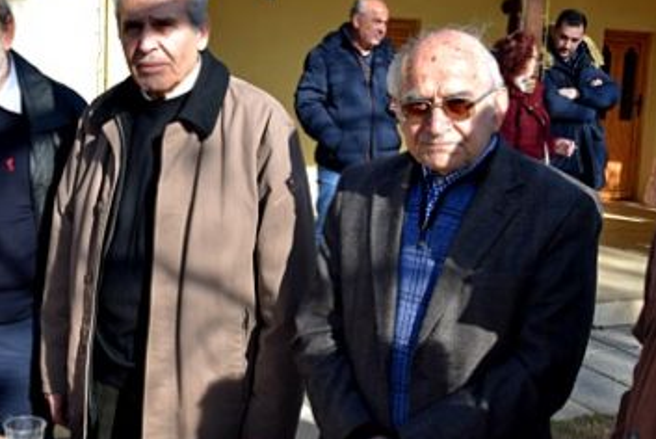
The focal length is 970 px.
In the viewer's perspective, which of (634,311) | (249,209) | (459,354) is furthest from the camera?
(634,311)

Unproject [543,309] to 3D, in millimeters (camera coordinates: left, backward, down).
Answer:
(-510, -2362, 214)

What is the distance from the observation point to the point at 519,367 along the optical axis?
2343 millimetres

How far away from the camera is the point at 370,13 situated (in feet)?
20.8

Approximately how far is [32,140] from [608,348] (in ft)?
15.5

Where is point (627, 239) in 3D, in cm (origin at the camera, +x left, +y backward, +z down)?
(-315, -1056, 20)

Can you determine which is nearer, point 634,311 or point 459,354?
point 459,354

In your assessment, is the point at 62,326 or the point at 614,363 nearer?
the point at 62,326

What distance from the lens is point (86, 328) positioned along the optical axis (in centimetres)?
279

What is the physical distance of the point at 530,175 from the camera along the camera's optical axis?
2.42 m

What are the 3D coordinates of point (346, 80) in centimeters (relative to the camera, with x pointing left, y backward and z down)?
(-12, -644, -92)

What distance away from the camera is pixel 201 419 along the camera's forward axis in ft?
8.93

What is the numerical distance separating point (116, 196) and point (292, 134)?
55 centimetres

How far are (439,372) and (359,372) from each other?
0.21 metres

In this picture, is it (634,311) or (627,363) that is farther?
(634,311)

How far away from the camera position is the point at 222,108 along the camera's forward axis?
9.16ft

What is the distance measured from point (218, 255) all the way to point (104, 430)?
2.08 feet

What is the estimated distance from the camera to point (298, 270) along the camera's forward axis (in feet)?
9.19

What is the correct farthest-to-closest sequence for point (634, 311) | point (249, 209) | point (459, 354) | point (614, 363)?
point (634, 311), point (614, 363), point (249, 209), point (459, 354)

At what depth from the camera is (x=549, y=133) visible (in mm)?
6340

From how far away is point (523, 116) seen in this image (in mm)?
6164

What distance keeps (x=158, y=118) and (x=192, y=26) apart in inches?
11.1

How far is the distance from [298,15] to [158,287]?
721 centimetres
